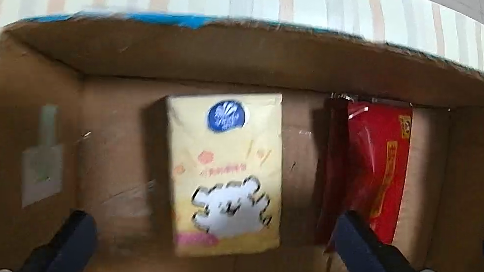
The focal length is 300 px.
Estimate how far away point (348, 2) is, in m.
0.214
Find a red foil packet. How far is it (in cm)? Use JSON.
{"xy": [380, 164], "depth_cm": 18.2}
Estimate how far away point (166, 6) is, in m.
0.204
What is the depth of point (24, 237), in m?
0.126
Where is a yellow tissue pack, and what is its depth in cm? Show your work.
Location: (226, 175)
Edge pixels: (169, 176), (282, 173)
Size in pixels = sqrt((282 - 169)**2 + (176 - 173)**2) = 113 px
Real size ~ 6.1 cm
Depth = focal length * real size / size in pixels = 300 * 6.1 / 113 = 16.2 cm
